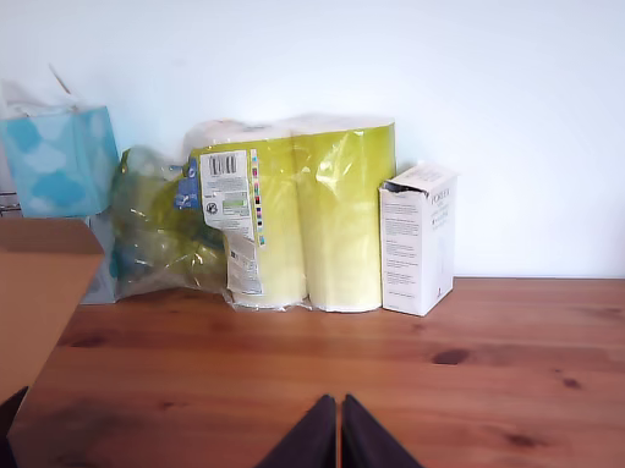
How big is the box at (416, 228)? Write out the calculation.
Physical size ~ 17.3 cm
Opposite edges: (414, 314), (419, 165)
Size in the image = sqrt((419 - 414)**2 + (314 - 165)**2) = 149 px
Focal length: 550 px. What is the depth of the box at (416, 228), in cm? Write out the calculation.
Depth = focal length * physical size / size in the image = 550 * 17.3 / 149 = 63.9 cm
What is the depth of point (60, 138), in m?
0.65
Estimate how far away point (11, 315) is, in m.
0.38
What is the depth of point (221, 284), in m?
0.73
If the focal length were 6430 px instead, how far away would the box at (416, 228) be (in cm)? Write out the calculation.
Depth = focal length * physical size / size in the image = 6430 * 17.3 / 149 = 746.6 cm
